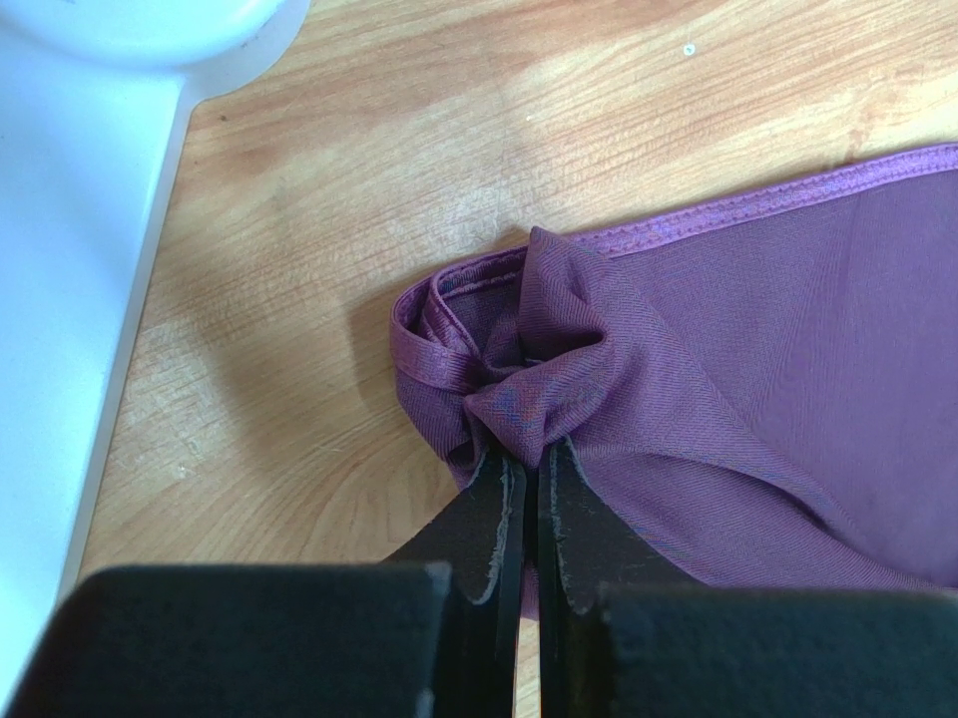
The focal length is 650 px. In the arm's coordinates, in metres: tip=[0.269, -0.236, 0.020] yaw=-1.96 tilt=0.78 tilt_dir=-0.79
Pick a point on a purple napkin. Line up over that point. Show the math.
Purple napkin: pixel (804, 360)
Where the gripper would land: (512, 431)
Offset right in the picture ≈ 0.092 m
Offset up in the picture ≈ 0.014 m
Picture right, in the arm's axes = (cos(yaw), sin(yaw)) = (cos(-1.96), sin(-1.96)) = (-0.379, -0.925)
Picture up, in the arm's axes = (-sin(yaw), cos(yaw)) = (0.925, -0.379)
Move = offset right × picture right + offset up × picture up = 0.092 × (-0.379, -0.925) + 0.014 × (0.925, -0.379) = (-0.022, -0.090) m
Target = tip + move = (0.269, -0.236) + (-0.022, -0.090) = (0.247, -0.326) m
Length of the move = √((-0.022)² + (-0.090)²) = 0.093 m
Lined up before moving (within 0.02 m)? 0.093 ≥ 0.02, so no
